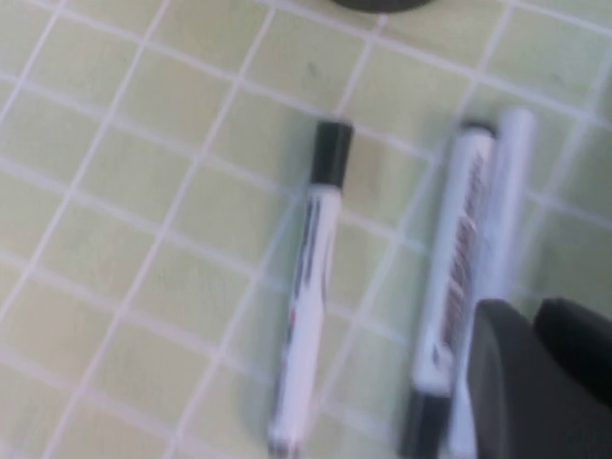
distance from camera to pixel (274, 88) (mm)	263
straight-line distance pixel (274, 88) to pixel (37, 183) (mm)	119
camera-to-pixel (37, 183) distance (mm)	271
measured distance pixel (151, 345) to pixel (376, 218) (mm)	113
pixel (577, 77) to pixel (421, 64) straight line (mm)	65
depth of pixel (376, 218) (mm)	250
